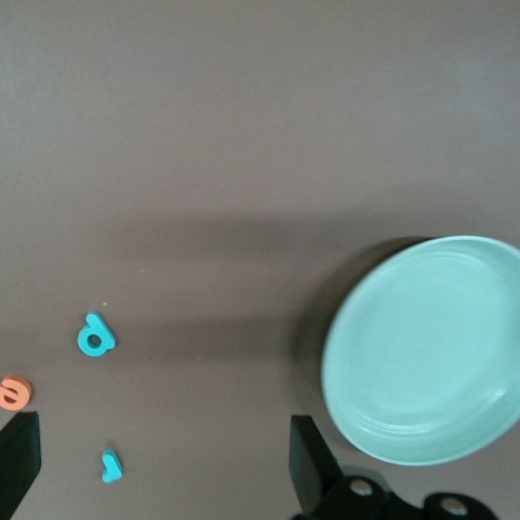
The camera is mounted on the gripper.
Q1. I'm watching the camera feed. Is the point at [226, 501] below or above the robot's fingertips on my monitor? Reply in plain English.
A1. In the image, the point at [226, 501] is below the robot's fingertips.

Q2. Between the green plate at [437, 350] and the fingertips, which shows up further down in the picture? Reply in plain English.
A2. The fingertips are further down in the picture.

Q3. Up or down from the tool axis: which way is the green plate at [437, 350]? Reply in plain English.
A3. For pointing at the green plate at [437, 350], the required vertical shift in the gripper's frame is down.

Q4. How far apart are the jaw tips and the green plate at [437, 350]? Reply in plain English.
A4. Distance from the claw tips to the green plate is estimated at 292 mm.

